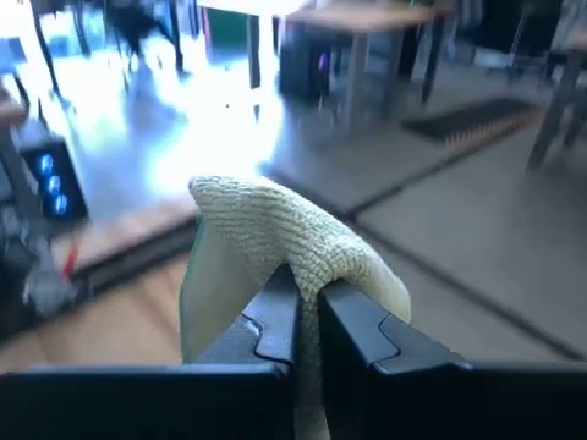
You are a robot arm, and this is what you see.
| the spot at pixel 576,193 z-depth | 2503 millimeters |
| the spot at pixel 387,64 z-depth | 3290 millimeters |
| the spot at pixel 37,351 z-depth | 539 millimeters |
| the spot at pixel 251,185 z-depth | 112 millimeters |
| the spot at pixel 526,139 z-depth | 3111 millimeters |
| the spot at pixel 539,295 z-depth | 1827 millimeters |
